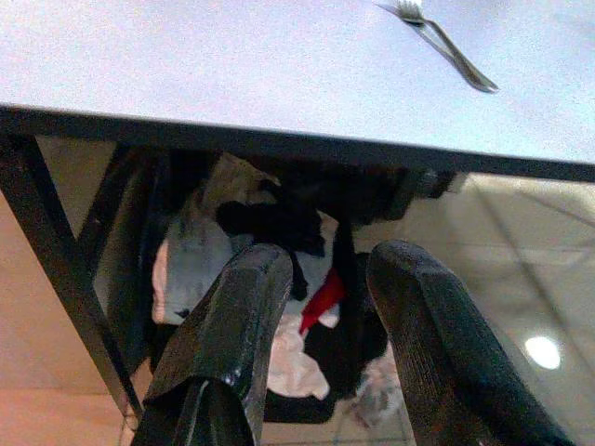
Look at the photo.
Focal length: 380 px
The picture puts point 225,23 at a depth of 11.5 in.
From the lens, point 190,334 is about 2.6 in away.
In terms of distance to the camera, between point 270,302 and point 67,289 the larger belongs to point 67,289.
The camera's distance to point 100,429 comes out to 27.0 in.
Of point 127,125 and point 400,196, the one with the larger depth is point 400,196.
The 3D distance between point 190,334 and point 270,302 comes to 0.7 in.
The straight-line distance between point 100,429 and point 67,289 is 17.4 in.
